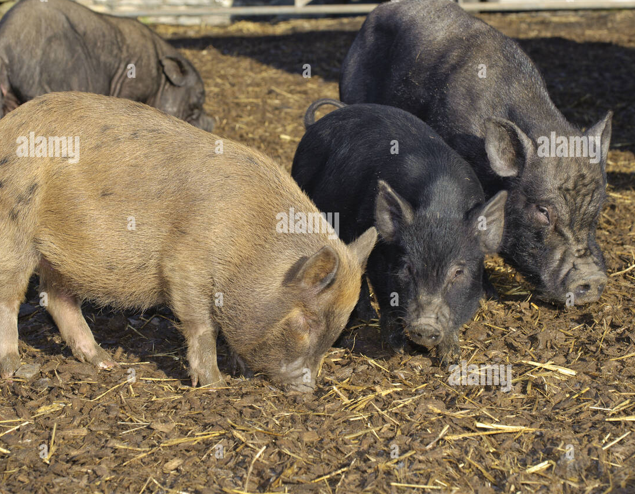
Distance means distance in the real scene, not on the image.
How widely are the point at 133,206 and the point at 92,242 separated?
0.27 m

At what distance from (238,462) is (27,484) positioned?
86 cm

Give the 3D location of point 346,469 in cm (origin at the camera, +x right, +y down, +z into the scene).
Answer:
(12, 94, 351)

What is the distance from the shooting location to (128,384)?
417cm

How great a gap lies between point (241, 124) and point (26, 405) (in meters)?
5.02

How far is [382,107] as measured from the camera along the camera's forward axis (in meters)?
5.31

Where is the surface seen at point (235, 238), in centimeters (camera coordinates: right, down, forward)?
(-38, -4, 386)

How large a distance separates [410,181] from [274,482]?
1.95 metres

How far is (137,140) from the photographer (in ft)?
13.3

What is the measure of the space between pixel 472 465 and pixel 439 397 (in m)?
0.60

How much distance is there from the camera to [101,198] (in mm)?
3934

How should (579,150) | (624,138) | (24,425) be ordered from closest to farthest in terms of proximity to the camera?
(24,425), (579,150), (624,138)

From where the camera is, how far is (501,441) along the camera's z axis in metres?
3.74

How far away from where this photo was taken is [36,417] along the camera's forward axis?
384 centimetres

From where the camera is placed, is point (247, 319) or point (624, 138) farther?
point (624, 138)

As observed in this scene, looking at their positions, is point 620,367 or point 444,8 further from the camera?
point 444,8

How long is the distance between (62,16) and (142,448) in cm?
483

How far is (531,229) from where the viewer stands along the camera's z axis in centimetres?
511

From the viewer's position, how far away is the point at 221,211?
12.7 feet

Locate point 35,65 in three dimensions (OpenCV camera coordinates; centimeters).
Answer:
(-234, -150, 686)

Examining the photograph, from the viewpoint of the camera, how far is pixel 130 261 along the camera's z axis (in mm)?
3960

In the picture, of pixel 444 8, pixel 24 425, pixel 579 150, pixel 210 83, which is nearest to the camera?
pixel 24 425

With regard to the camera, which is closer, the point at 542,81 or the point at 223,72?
the point at 542,81
